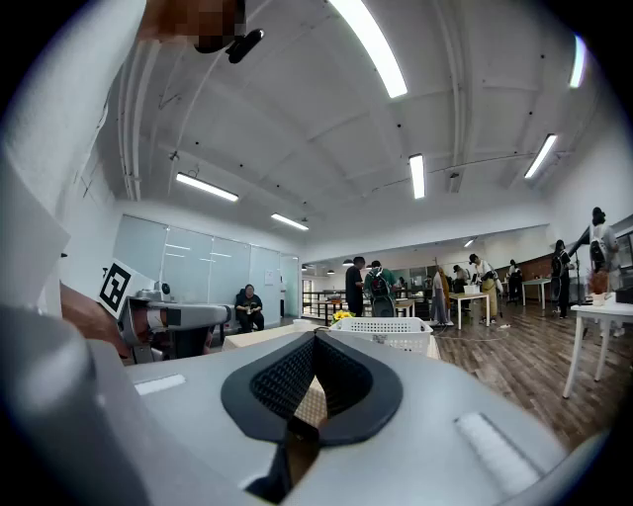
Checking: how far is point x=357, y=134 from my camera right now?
2.191 m
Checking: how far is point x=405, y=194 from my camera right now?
3.610 m
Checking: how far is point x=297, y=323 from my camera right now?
1.165 m
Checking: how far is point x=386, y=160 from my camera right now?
2.719 m
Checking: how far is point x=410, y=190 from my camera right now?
3.390 m
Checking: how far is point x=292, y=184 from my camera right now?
3.544 m
